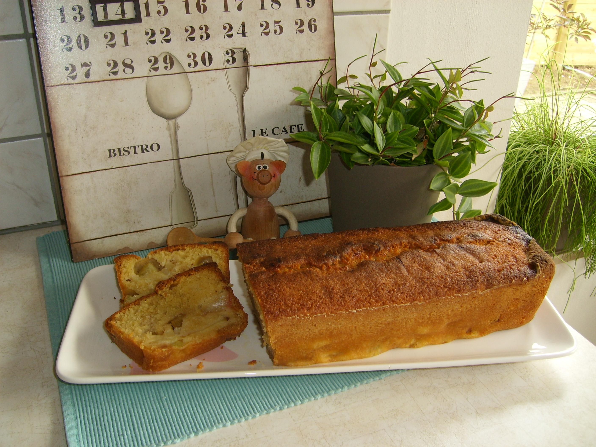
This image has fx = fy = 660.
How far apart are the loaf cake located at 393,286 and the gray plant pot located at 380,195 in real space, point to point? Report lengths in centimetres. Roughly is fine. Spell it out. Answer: Eleven centimetres
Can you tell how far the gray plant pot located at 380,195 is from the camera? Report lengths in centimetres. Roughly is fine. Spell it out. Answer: Fifty-seven centimetres
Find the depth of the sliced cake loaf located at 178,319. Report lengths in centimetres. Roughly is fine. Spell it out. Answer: Fifty-one centimetres
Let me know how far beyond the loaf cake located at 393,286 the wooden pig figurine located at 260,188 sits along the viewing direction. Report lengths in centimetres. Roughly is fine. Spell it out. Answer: Nine centimetres
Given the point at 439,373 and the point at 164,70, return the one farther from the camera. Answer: The point at 164,70
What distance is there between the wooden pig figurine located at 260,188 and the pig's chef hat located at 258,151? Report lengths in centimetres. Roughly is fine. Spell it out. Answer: Three centimetres
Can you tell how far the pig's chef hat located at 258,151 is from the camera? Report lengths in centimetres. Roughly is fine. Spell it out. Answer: Fifty-seven centimetres
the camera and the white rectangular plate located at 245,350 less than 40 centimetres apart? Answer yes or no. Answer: No
